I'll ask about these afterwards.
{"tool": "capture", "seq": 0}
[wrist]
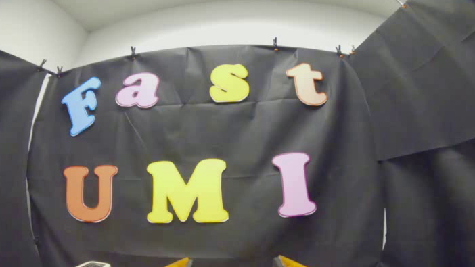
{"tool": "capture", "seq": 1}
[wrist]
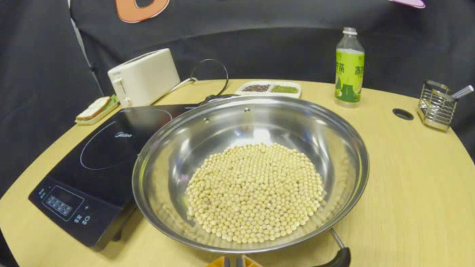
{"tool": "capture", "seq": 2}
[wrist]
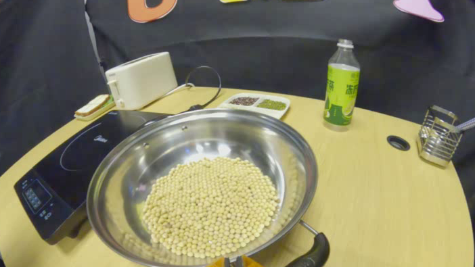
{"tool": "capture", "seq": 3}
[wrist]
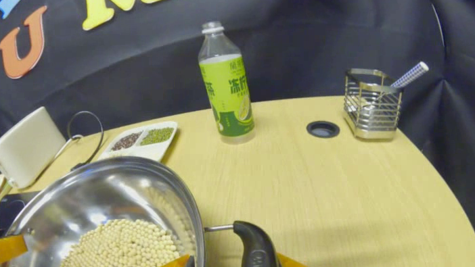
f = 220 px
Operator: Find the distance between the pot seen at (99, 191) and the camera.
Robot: It's roughly 21.2 centimetres from the lens.
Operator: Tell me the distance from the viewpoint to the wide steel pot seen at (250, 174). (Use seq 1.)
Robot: The wide steel pot seen at (250, 174) sits about 30.0 centimetres away.
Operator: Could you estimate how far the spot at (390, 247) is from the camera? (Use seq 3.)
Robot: Roughly 14.6 centimetres from the viewpoint.
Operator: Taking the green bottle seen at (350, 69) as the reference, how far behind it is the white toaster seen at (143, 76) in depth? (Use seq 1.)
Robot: Something like 16.4 centimetres.
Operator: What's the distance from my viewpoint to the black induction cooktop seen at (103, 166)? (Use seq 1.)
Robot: I'd estimate 31.7 centimetres.
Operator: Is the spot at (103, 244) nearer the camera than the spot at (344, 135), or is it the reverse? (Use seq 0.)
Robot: The closer one is the spot at (103, 244).
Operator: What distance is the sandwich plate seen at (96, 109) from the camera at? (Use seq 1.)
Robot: About 62.5 centimetres.
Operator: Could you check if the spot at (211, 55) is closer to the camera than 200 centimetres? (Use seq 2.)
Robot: Yes.
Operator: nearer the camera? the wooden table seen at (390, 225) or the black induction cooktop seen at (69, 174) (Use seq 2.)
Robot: The wooden table, I think.
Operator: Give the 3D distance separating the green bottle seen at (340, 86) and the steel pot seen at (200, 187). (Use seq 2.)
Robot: Looks like 32.7 centimetres.
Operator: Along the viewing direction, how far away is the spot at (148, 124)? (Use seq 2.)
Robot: I'd estimate 33.7 centimetres.
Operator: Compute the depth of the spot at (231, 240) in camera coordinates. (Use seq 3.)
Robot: Its depth is about 19.2 centimetres.
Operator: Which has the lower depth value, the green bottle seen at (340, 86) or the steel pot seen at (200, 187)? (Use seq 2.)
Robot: Going with the steel pot.
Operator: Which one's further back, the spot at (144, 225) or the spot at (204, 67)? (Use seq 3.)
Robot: The spot at (204, 67) is farther.
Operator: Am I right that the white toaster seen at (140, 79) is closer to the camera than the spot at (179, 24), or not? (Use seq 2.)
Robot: Yes.
